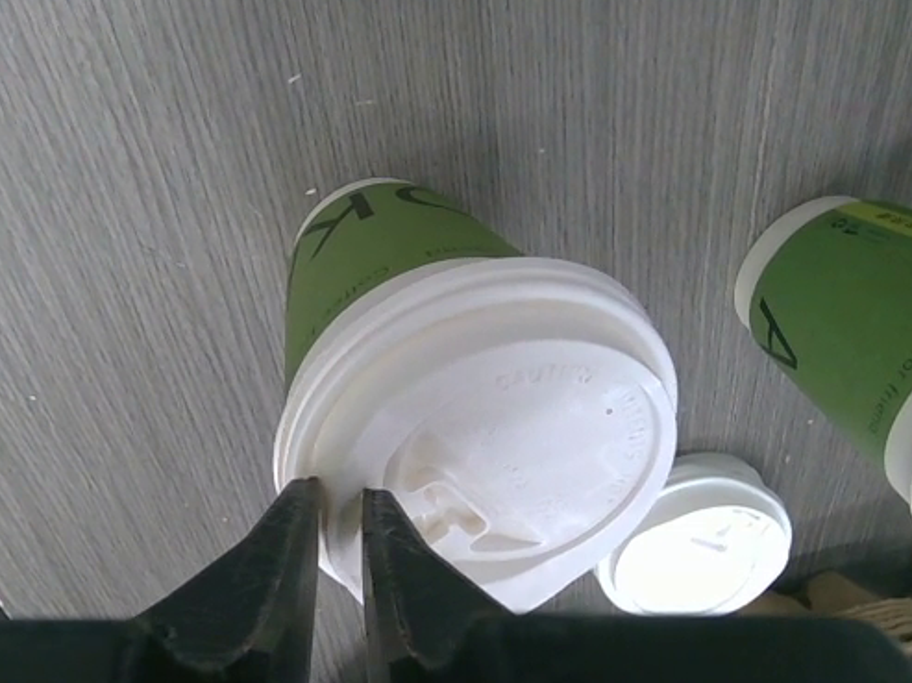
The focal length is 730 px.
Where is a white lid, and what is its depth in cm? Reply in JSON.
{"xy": [492, 393], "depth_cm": 13.9}
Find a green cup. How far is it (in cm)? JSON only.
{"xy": [838, 284], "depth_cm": 23.3}
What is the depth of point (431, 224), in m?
0.179
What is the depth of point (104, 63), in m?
0.205
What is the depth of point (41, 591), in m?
0.317
